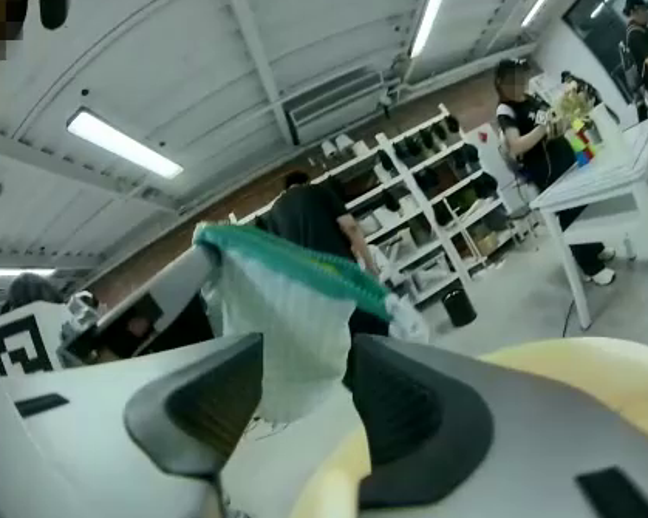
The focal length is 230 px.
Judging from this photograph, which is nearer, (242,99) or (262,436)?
(262,436)

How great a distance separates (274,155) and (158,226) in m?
2.19

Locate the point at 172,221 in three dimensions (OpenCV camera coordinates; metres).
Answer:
(-2.351, -0.520, 3.162)

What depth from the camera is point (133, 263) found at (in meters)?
3.31

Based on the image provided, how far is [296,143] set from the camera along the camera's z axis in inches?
121.12

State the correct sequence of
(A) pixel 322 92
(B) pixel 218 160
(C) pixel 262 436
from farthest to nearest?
(B) pixel 218 160, (A) pixel 322 92, (C) pixel 262 436

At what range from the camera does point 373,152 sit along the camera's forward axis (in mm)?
2490

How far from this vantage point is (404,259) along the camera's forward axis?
8.293 feet

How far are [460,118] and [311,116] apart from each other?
8.171ft

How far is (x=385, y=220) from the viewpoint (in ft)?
8.35

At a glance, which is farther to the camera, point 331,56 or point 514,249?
point 514,249

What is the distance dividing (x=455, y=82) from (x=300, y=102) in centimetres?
290.0

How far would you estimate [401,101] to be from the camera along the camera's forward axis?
9.615 feet

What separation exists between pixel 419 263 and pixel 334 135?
82.53 inches

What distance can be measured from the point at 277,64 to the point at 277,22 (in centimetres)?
46.4

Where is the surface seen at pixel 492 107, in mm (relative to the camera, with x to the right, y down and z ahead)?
(2958, -2443, 3029)

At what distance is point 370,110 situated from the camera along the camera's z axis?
9.690ft

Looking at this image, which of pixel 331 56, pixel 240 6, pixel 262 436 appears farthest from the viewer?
pixel 331 56

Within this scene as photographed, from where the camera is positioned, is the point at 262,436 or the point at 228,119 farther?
the point at 228,119

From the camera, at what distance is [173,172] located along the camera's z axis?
1.98 meters

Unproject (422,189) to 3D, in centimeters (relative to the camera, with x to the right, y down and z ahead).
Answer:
(115.1, -77.1, 251.7)

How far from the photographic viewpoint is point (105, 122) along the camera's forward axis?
1025mm

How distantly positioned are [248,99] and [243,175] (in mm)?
1203
